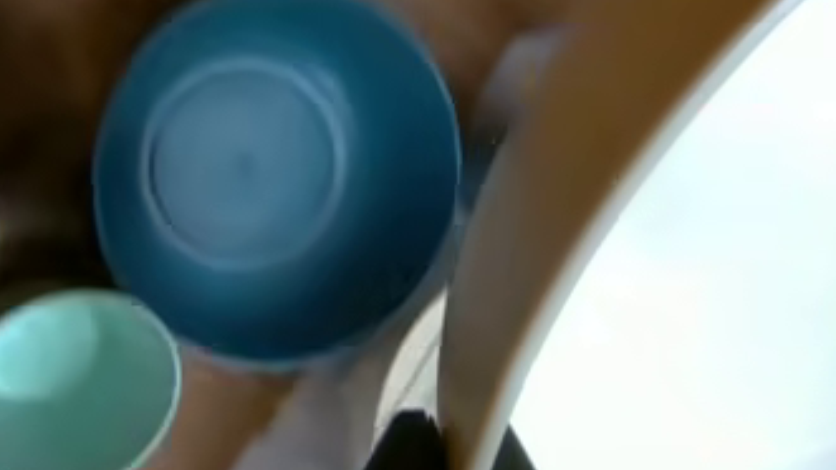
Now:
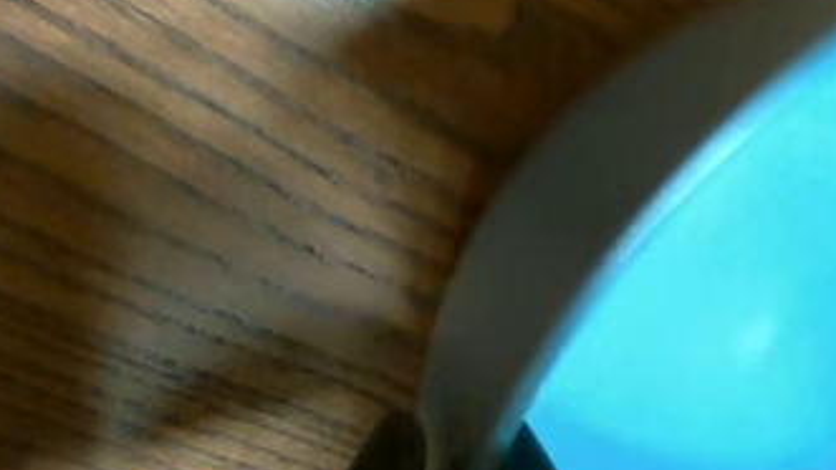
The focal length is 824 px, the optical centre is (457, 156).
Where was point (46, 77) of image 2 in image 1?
out of view
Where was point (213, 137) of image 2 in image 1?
[27, 23]
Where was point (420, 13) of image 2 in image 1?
out of view
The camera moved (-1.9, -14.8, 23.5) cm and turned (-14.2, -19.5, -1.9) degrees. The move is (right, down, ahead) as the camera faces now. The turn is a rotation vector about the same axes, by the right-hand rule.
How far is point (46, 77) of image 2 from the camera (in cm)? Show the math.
In image 1: out of view, so can't triangulate
Depth by eye ≈ 11.9 cm
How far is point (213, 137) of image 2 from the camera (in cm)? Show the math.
In image 1: (27, 23)
Lens distortion: small
Without the rotation = (27, 23) rotated by (14.2, 19.5, 1.9) degrees = (331, -184)
Disparity in y = -184 − 137 = -321 px
Pixels from centre = -184 − 156 = -340 px
Depth = (focal length × move down − pixels from centre × move ahead) ÷ disparity = (824 × (-14.8) − (-340) × 23.5) ÷ (-321) = (-12195.2 − (-7990)) ÷ (-321) = -4205.2 ÷ (-321) = 13.1 cm
